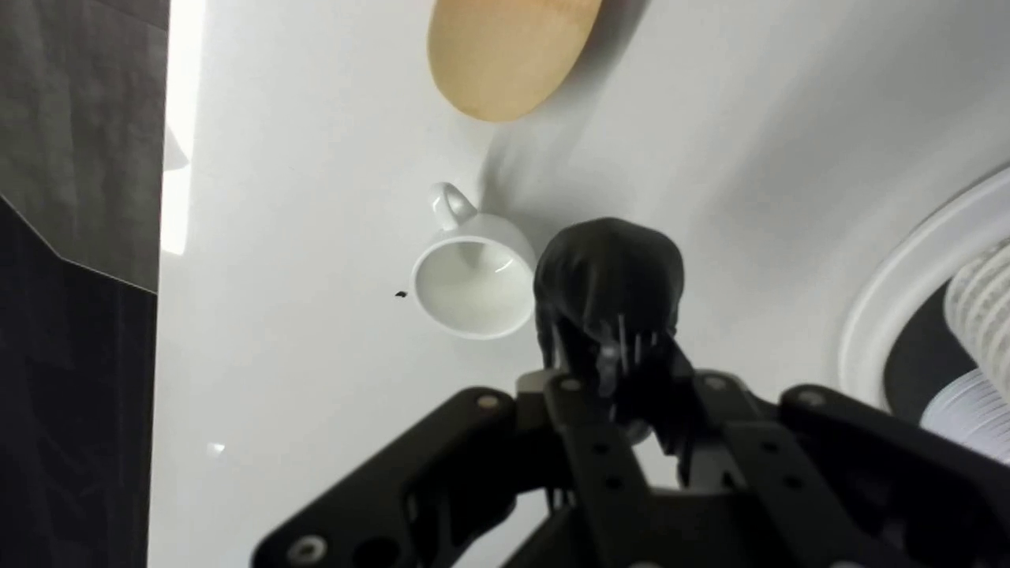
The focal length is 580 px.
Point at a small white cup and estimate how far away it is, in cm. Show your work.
Location: (471, 278)
Opposite edges: (462, 336), (489, 214)
Span in pixels = √((489 - 462)² + (336 - 214)²) = 125 px
Physical span ≈ 6.4 cm
Depth = focal length · physical span / span in pixels = 580 · 6.4 / 125 = 29.7 cm
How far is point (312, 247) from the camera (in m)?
0.333
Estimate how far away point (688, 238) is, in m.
0.300
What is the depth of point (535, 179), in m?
0.290
